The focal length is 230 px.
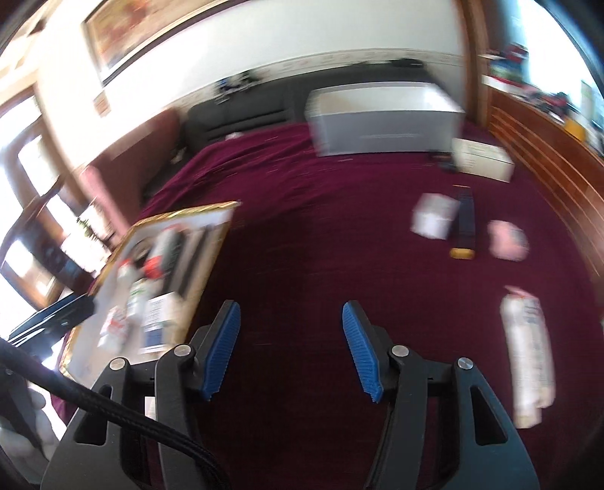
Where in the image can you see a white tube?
(529, 351)

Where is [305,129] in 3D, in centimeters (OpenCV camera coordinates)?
(4.0, -32.8, 58.5)

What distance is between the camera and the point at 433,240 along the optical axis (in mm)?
244

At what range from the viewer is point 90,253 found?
1.40 metres

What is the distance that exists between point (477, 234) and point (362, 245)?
0.528ft

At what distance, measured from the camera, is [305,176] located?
1.338 feet

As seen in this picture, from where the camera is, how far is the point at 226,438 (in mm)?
150

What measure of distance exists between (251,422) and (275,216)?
0.27m

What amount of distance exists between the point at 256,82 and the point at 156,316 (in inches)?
64.75

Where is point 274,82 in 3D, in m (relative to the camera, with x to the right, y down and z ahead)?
(-0.106, -1.091, 1.252)

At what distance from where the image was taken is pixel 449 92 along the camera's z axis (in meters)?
1.09

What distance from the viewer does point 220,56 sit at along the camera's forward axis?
1.21m

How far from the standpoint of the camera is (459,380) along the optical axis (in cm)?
5.3

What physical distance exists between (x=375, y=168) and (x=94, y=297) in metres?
0.53

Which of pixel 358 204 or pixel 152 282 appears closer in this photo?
pixel 152 282

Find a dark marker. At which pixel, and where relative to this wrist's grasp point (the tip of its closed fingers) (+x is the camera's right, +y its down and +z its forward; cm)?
(464, 226), offset (22.2, -6.4, 10.8)

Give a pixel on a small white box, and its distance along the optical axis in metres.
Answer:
(432, 215), 0.238 metres

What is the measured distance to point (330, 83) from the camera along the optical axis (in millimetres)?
1157

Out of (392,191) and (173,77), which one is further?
(173,77)

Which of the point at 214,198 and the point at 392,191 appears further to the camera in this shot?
the point at 214,198
